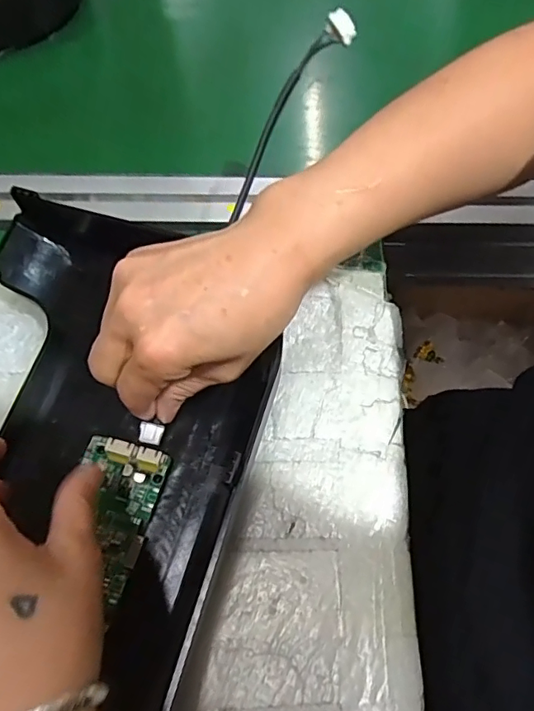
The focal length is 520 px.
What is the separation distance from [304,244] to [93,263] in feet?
0.557

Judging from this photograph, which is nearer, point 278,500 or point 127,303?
point 127,303

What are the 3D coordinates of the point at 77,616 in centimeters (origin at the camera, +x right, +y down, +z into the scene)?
(-6.7, 9.4, 18.3)

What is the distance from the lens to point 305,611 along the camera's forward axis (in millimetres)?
258

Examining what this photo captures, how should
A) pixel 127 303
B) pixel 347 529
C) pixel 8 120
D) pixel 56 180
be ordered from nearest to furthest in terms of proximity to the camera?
pixel 127 303, pixel 347 529, pixel 56 180, pixel 8 120

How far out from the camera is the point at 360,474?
0.941ft

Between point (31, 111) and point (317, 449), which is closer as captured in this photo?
point (317, 449)

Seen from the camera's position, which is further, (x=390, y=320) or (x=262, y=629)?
(x=390, y=320)

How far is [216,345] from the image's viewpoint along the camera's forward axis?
239mm

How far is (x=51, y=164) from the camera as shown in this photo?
0.483 m

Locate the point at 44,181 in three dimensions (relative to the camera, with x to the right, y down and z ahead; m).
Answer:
(-0.159, -0.124, 0.395)

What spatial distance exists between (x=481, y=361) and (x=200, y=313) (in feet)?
2.955

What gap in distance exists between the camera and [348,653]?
24.9cm

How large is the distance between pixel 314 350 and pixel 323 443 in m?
0.061

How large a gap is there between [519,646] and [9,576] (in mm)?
246

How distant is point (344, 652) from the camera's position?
25.0cm

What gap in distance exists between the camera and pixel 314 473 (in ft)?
0.943

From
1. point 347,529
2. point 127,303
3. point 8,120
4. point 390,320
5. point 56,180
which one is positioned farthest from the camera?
point 8,120

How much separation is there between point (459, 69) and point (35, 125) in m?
0.361

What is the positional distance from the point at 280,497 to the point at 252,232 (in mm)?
141

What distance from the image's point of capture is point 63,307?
0.345 metres

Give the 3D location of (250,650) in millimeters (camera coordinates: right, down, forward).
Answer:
(-8, 149, 253)

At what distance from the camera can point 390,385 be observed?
0.313m
